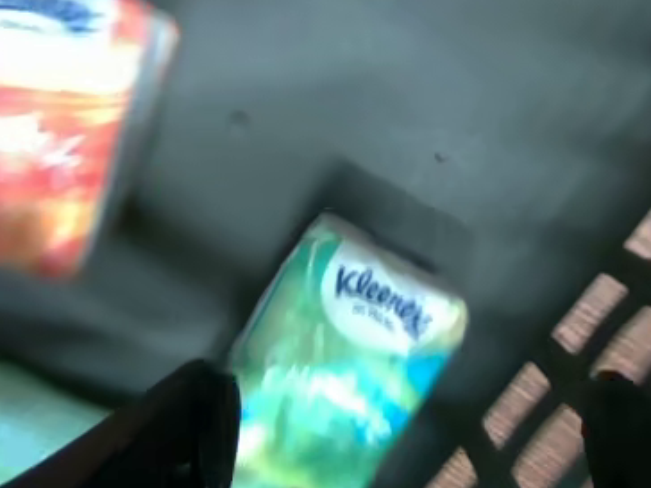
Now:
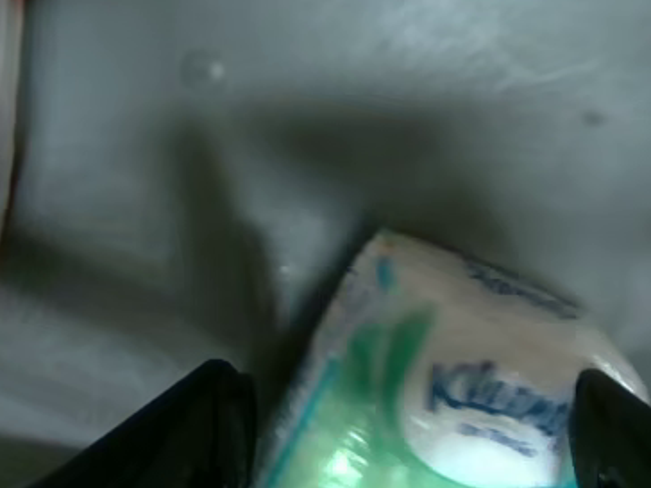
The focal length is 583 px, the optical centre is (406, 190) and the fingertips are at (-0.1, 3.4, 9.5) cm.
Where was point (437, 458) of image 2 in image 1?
[339, 321]
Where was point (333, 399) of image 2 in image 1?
[286, 285]
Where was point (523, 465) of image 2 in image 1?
[387, 333]
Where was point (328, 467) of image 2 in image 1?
[282, 321]
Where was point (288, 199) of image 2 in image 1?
[274, 194]
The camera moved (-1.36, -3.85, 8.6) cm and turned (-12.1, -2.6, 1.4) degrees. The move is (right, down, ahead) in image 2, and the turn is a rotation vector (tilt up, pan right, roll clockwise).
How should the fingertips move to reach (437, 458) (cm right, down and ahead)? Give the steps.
Match in image 1: (339, 321)
Lens distortion: small
Corrected for the turn = (339, 321) rotated by (12.1, 2.6, -1.4) degrees = (369, 197)
Parallax in y = 197 - 458 = -261 px
Pixels from centre = 197 - 190 = 7 px
Depth = (focal length * move down - pixels from centre * move ahead) / parallax = (583 * (-3.85) - 7 * 8.6) / (-261) = (-2244.55 - 60.2) / (-261) = -2304.75 / (-261) = 8.8 cm
Right of the camera = (x - centre x) * depth / focal length = (437 - 406) * 8.8 / 583 = 0.5 cm
Down from the camera = (y - centre y) * depth / focal length = (458 - 190) * 8.8 / 583 = 4.0 cm
From the fingertips = (right, down, depth) - fingertips = (0.5, 4.0, 8.8) - (-0.1, 3.4, 9.5) = (0.6, 0.6, -0.7) cm
Is that point where the fingertips would close? yes
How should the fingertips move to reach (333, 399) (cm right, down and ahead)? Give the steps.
Match in image 1: (286, 285)
Lens distortion: small
Corrected for the turn = (286, 285) rotated by (12.1, 2.6, -1.4) degrees = (316, 163)
Parallax in y = 163 - 399 = -236 px
Pixels from centre = 163 - 190 = -27 px
Depth = (focal length * move down - pixels from centre * move ahead) / parallax = (583 * (-3.85) - (-27) * 8.6) / (-236) = (-2244.55 - (-232.2)) / (-236) = -2012.35 / (-236) = 8.5 cm
Right of the camera = (x - centre x) * depth / focal length = (333 - 406) * 8.5 / 583 = -1.1 cm
Down from the camera = (y - centre y) * depth / focal length = (399 - 190) * 8.5 / 583 = 3.0 cm
From the fingertips = (right, down, depth) - fingertips = (-1.1, 3.0, 8.5) - (-0.1, 3.4, 9.5) = (-1.0, -0.4, -1.0) cm
Is that point where the fingertips would close? yes
